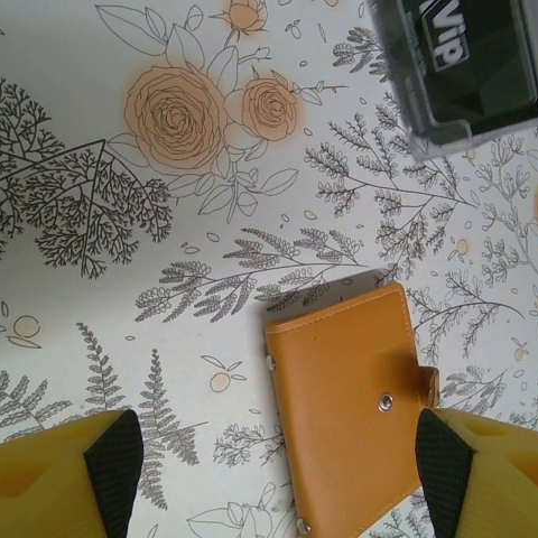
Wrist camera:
**which direction does the card holder at (352, 386) need to go to line up with the gripper, right or left as seen in the picture?**
Left.

**Does the silver snap stud at (387, 400) have to shift right or left so it's in the horizontal middle of the photo?**
Left.

